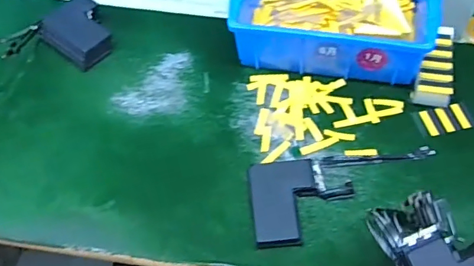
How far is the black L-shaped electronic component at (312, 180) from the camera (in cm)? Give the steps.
Edges: (247, 174), (435, 154)
True size ≈ 16.8 cm
Size in the image = √((435 - 247)² + (174 - 154)²) = 189 px
Focal length ≈ 450 px
Distance from the camera = focal length · true size / size in the image = 450 · 16.8 / 189 = 40.0 cm
